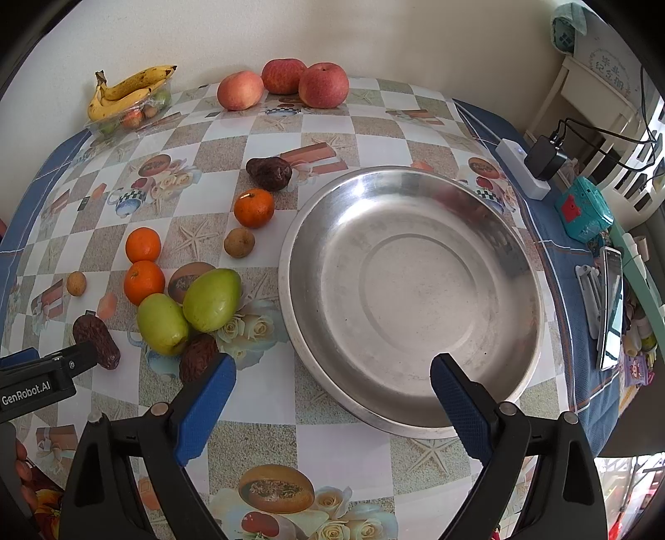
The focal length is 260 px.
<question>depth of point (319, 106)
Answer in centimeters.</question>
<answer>30.2 cm</answer>
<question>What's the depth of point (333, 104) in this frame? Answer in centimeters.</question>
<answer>30.3 cm</answer>
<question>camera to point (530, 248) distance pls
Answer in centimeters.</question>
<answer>23.7 cm</answer>
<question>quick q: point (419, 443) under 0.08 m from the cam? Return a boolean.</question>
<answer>False</answer>
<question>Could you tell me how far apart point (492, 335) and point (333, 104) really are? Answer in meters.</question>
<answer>0.356 m</answer>
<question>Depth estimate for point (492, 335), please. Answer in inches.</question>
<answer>7.6 in</answer>
